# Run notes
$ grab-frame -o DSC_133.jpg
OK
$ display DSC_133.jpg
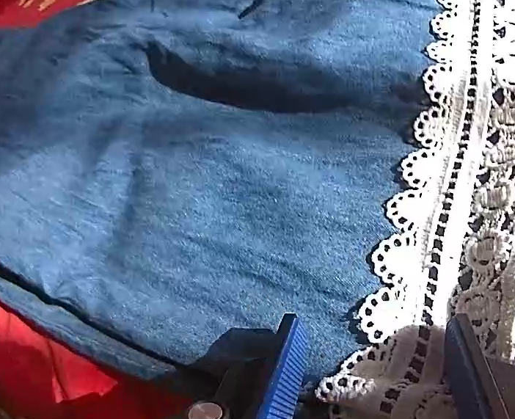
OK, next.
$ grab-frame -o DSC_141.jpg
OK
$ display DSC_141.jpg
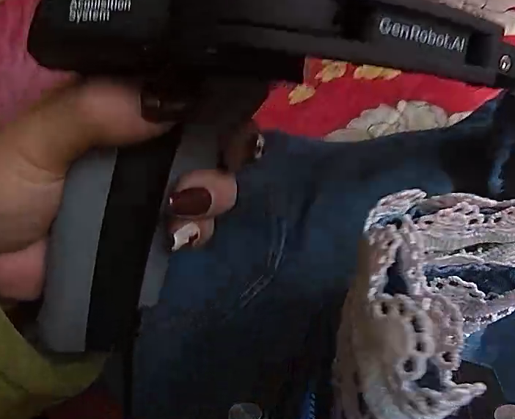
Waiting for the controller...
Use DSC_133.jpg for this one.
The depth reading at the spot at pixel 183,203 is 18 centimetres.
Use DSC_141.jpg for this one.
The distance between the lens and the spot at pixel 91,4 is 9 centimetres.
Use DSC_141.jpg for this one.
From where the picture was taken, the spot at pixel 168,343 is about 18 centimetres away.
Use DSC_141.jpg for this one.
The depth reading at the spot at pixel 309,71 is 36 centimetres.
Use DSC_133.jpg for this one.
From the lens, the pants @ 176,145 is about 20 centimetres away.
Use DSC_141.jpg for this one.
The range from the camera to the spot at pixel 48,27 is 9 centimetres.
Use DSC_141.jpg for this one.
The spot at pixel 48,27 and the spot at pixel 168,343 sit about 13 centimetres from each other.
